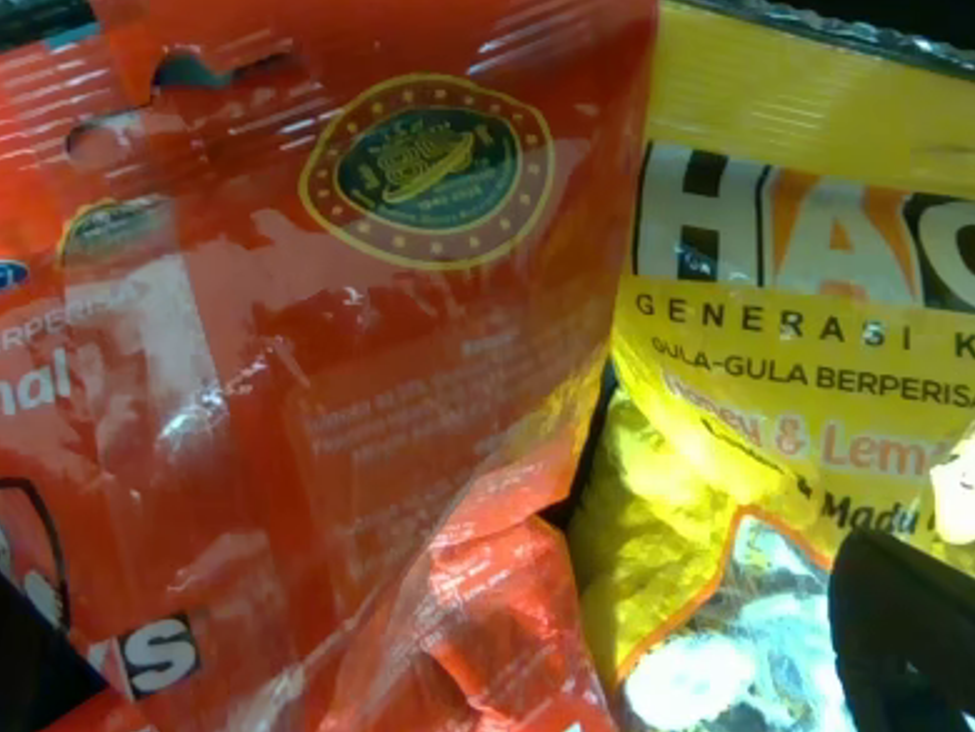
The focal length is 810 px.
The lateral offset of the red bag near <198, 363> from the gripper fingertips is 2.4 cm left.
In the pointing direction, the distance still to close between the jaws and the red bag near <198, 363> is 0.5 cm.
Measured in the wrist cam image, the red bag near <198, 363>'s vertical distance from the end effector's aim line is 2.9 cm up.
